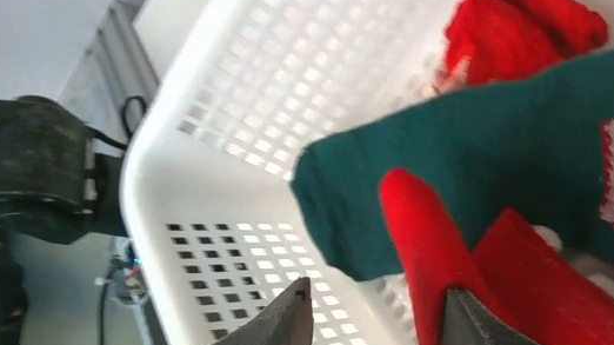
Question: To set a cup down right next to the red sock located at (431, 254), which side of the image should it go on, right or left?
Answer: Right

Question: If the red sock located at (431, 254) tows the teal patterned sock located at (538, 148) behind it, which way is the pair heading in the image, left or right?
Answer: Left

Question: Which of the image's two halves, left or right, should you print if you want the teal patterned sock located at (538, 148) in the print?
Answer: Right

